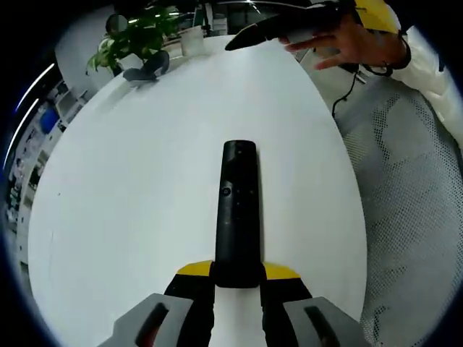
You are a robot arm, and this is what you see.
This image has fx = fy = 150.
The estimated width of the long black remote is 3.4 centimetres.
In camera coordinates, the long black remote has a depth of 10.5 centimetres.
